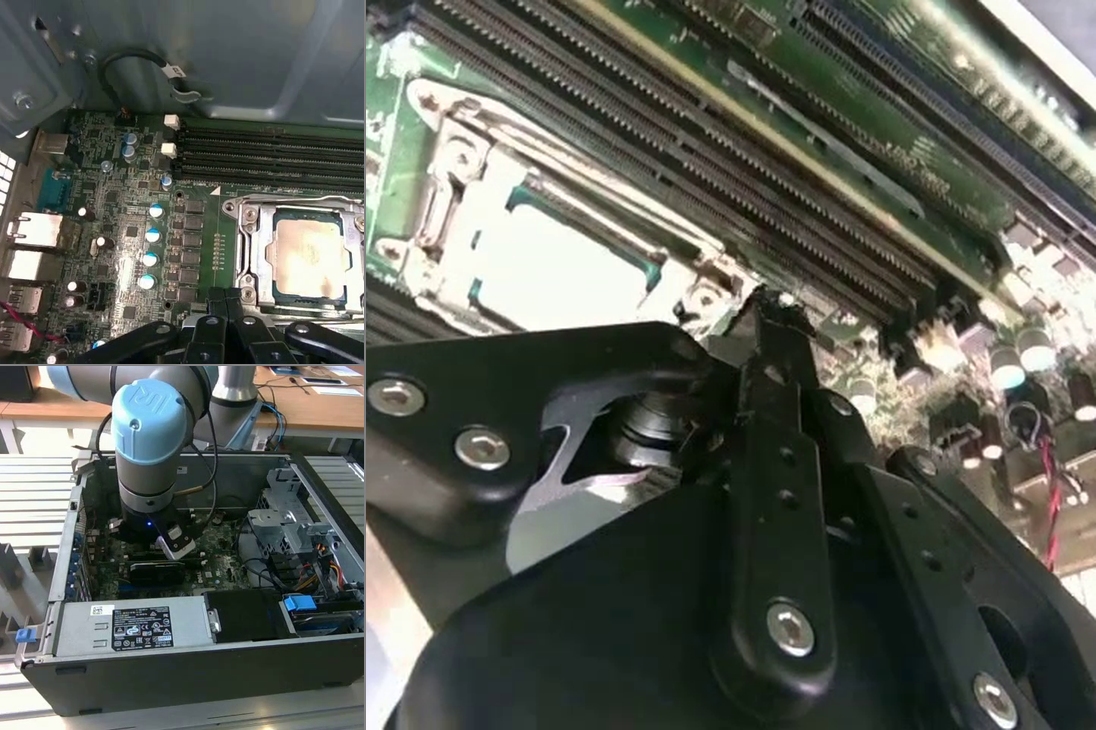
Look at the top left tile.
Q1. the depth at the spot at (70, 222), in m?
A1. 0.173 m

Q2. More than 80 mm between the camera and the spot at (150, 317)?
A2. Yes

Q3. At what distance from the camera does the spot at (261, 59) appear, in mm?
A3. 157 mm

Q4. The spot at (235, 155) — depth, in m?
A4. 0.197 m

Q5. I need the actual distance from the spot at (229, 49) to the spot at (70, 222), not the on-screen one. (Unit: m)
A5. 0.128 m

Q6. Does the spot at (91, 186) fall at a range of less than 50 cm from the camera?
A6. Yes

